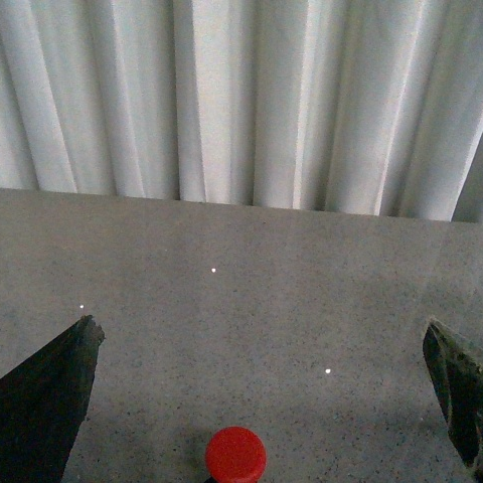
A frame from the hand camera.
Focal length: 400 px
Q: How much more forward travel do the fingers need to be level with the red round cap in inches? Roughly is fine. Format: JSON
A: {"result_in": 3}
